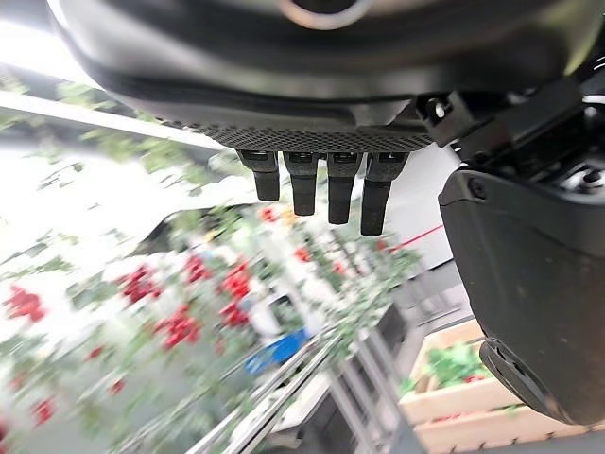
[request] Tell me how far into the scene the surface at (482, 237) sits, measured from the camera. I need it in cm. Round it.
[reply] 7 cm.
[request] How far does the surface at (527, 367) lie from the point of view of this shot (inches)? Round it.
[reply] 4 in.
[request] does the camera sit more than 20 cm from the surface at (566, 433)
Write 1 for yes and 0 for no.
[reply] 1
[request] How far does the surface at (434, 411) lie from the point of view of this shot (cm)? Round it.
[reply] 68 cm.
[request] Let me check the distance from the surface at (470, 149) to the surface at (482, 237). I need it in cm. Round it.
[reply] 2 cm.
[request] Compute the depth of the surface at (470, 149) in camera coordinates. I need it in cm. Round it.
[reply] 6 cm.
